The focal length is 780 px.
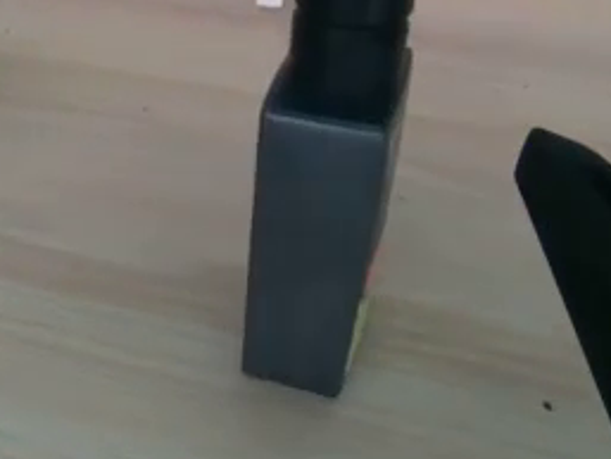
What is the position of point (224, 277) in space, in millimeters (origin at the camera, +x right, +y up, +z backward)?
(-33, -19, -309)

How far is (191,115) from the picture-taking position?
404 millimetres

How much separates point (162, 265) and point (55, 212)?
0.059 m

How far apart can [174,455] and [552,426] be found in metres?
0.121

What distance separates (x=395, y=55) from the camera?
0.690 feet

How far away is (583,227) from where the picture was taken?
0.359ft

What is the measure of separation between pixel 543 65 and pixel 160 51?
0.222 m

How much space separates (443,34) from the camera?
1.651 feet

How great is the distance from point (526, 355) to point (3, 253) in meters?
0.201

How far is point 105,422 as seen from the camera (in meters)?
0.249

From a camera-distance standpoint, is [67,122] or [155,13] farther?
[155,13]

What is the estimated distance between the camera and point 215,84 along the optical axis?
43.2 centimetres

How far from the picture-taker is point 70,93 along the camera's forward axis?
16.22 inches

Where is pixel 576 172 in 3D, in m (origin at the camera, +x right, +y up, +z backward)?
(0.035, 0.008, -0.111)

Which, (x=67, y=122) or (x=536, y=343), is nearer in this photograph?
(x=536, y=343)

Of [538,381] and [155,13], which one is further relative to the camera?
[155,13]

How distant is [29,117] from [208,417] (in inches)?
8.26

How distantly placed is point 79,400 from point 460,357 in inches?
5.20

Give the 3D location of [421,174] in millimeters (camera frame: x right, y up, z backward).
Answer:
(52, 26, -379)

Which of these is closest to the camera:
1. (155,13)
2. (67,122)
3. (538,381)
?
(538,381)

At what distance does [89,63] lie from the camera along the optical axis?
1.449 ft

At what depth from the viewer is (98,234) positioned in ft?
1.052

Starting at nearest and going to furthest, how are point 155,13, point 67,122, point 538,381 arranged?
point 538,381 < point 67,122 < point 155,13
